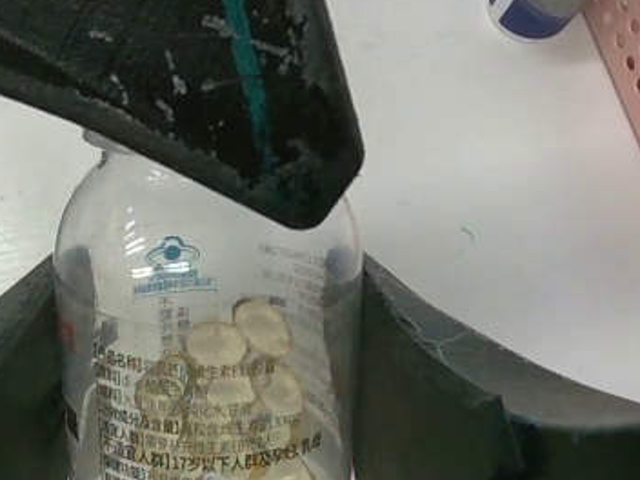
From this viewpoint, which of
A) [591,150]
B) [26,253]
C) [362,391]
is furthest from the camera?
[591,150]

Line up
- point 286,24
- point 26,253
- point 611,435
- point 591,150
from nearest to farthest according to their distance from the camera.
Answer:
point 611,435
point 286,24
point 26,253
point 591,150

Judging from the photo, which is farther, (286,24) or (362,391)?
(362,391)

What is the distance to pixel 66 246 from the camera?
0.109 m

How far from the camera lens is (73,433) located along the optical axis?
0.111 metres

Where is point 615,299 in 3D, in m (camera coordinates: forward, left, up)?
(0.407, -0.156, -0.030)

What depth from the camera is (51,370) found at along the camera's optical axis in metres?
0.108

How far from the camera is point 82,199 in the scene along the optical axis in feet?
0.360

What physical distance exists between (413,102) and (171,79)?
357mm

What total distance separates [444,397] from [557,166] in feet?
1.198

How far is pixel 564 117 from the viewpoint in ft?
1.412

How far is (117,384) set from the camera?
0.102m

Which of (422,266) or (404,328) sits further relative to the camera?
(422,266)

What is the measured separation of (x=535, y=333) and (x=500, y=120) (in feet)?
0.397

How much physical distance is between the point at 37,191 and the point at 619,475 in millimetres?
362

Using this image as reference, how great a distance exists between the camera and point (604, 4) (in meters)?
0.425

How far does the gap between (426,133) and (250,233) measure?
323 mm

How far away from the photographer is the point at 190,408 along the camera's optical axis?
101 mm

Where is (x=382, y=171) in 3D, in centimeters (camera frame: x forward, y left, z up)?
(40.3, -3.4, 3.9)

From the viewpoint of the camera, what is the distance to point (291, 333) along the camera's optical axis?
0.106 meters

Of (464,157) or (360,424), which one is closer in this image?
(360,424)

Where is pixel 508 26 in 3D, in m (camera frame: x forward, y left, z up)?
(0.432, -0.111, 0.128)

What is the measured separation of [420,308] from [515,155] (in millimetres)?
327
